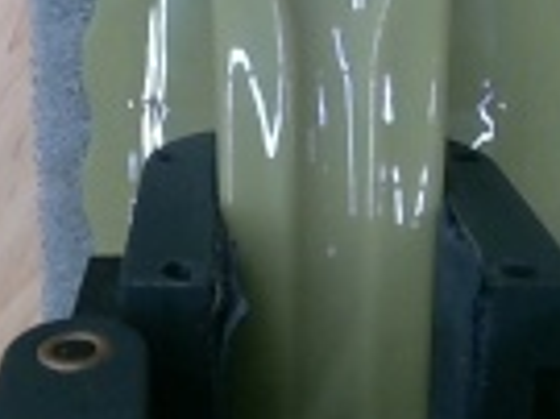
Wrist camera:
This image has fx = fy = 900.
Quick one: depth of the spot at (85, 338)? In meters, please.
0.073

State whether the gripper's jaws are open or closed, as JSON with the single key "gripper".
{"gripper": "open"}

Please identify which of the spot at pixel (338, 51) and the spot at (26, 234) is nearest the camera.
spot at pixel (338, 51)

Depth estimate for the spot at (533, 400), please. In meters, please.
0.080

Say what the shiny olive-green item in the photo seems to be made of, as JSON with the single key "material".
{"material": "plastic"}

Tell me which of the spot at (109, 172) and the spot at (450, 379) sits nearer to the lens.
spot at (450, 379)

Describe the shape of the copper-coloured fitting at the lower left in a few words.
A round ring

